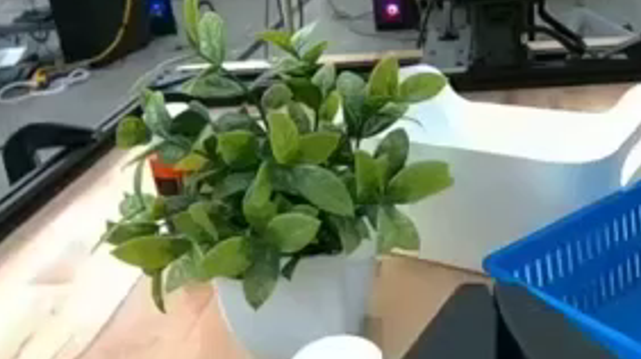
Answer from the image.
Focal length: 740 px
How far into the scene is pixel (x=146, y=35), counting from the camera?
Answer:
Around 188.1 inches.
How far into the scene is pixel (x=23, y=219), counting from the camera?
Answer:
Around 23.3 inches.
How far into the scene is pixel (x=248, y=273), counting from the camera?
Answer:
Around 11.4 inches.
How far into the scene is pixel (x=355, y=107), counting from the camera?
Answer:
Around 13.4 inches.
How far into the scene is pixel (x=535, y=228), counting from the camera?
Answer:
Around 15.0 inches.
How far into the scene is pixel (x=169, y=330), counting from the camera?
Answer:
Around 16.5 inches.
